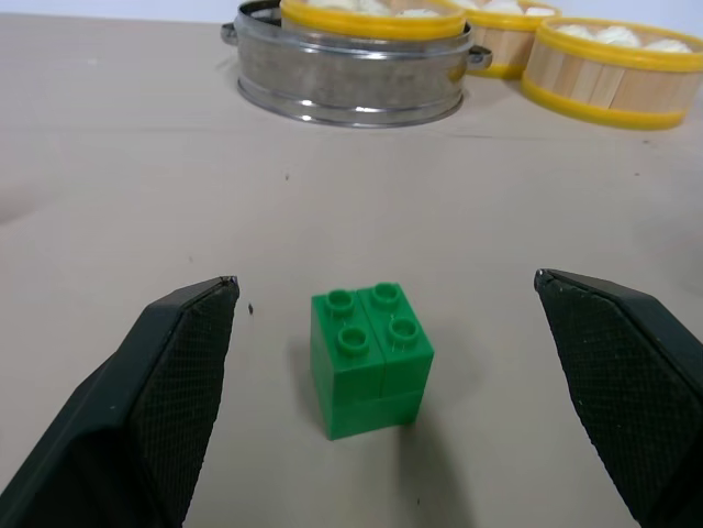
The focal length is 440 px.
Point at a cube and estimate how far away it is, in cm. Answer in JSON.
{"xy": [371, 356], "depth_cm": 12.0}
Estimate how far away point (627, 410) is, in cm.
7.0
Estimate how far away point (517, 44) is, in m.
0.44
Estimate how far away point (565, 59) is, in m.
0.37
